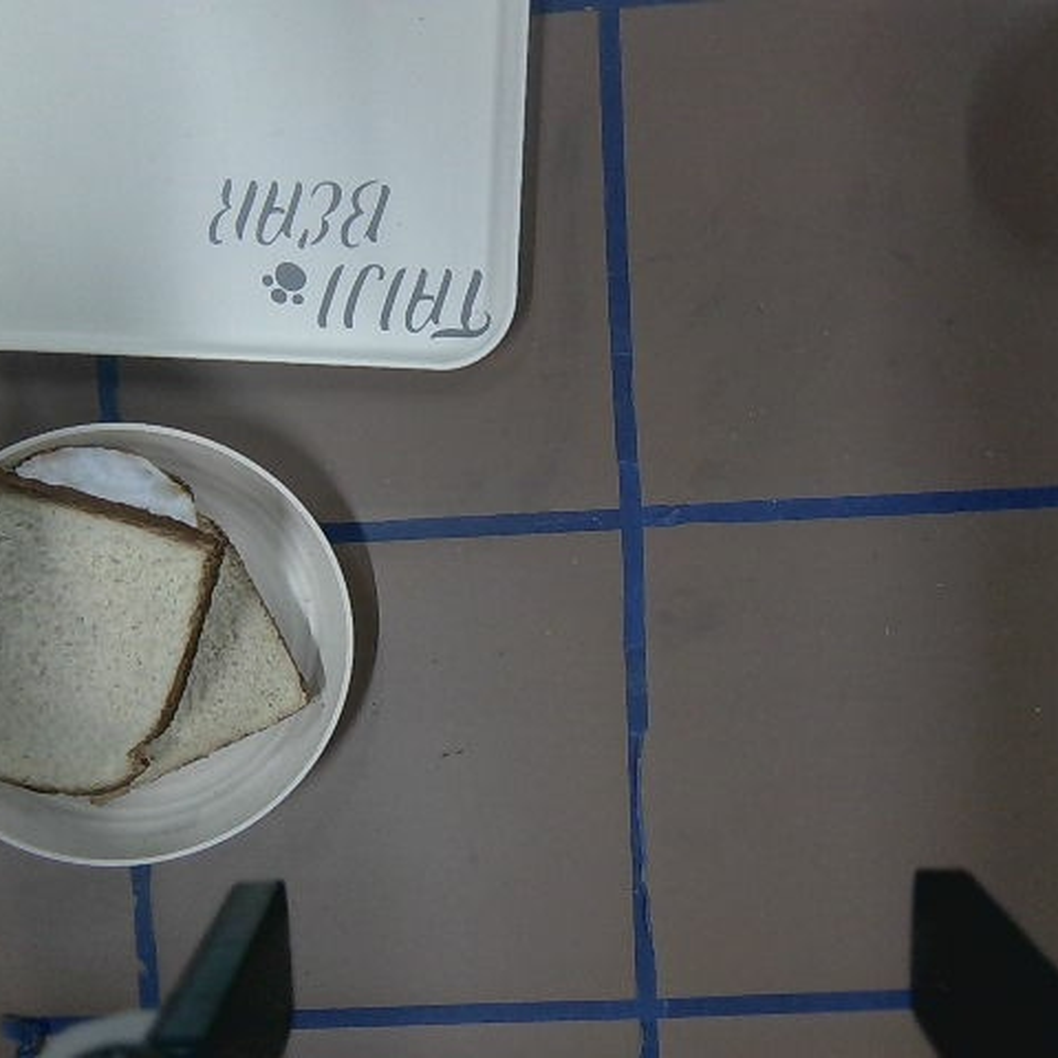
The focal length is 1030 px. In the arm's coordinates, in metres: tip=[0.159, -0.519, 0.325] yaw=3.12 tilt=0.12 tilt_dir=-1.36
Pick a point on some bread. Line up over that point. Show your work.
Bread: at (80, 594)
Spot straight below the gripper: (566, 654)
Error right in the image ~ -0.210 m
Error up in the image ~ 0.035 m
Image right, in the arm's axes = (cos(yaw), sin(yaw)) = (cos(3.12), sin(3.12)) = (-1.000, 0.022)
Image up, in the arm's axes = (-sin(yaw), cos(yaw)) = (-0.022, -1.000)
Move = error right * image right + error up * image up = -0.210 * (-1.000, 0.022) + 0.035 * (-0.022, -1.000) = (0.209, -0.040) m
New position = tip + move = (0.159, -0.519) + (0.209, -0.040) = (0.368, -0.559) m
Distance to move = sqrt(0.209**2 + (-0.040)**2) = 0.213 m
Lined up before the move (within 0.02 m)? 0.213 >= 0.02, so no
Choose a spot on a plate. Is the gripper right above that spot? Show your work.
Plate: at (197, 805)
Spot straight below the gripper: (566, 654)
Error right in the image ~ -0.173 m
Error up in the image ~ -0.066 m
Image right, in the arm's axes = (cos(yaw), sin(yaw)) = (cos(3.12), sin(3.12)) = (-1.000, 0.022)
Image up, in the arm's axes = (-sin(yaw), cos(yaw)) = (-0.022, -1.000)
Move = error right * image right + error up * image up = -0.173 * (-1.000, 0.022) + (-0.066) * (-0.022, -1.000) = (0.174, 0.062) m
New position = tip + move = (0.159, -0.519) + (0.174, 0.062) = (0.333, -0.457) m
Distance to move = sqrt(0.174**2 + 0.062**2) = 0.185 m
Lined up (within 0.02 m)? 0.185 >= 0.02, so no
